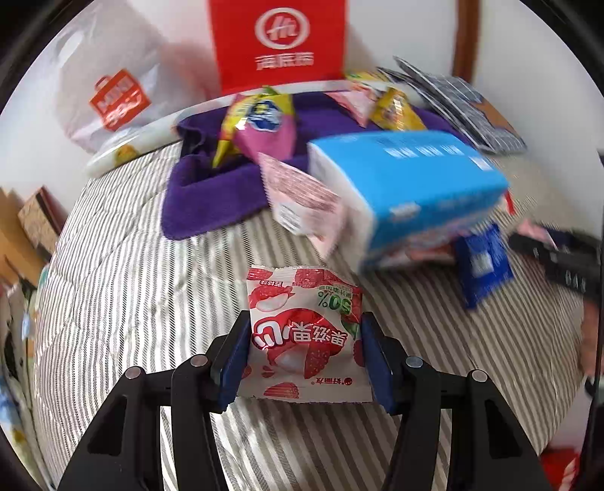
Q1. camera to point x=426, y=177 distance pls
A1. In camera coordinates, point x=426, y=177 has a depth of 12 cm.

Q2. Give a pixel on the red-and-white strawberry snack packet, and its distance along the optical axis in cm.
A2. x=302, y=331, 9 cm

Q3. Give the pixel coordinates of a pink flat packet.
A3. x=298, y=196

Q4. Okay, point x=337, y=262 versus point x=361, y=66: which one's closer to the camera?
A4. Weighing point x=337, y=262 against point x=361, y=66 for camera distance, the nearer is point x=337, y=262.

